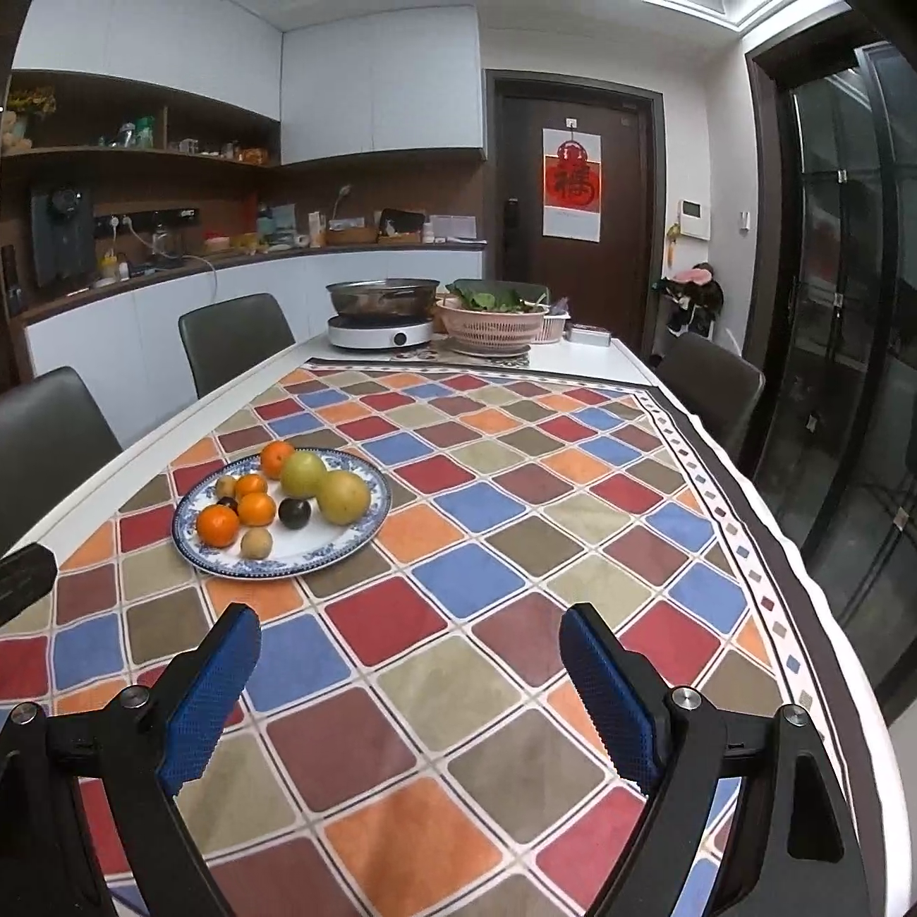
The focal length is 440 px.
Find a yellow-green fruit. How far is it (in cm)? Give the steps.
Position in the image: (342, 494)
Edge pixels: (323, 516), (361, 478)
Apparent size = √((361 - 323)² + (516 - 478)²) = 54 px
Physical size ≈ 4.8 cm
Distance from the camera = focal length · physical size / apparent size = 440 · 4.8 / 54 = 39.1 cm
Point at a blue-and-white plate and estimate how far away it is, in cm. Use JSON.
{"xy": [307, 549], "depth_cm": 36.3}
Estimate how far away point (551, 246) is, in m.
2.064
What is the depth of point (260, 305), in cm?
108.9
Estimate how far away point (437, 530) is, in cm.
38.9
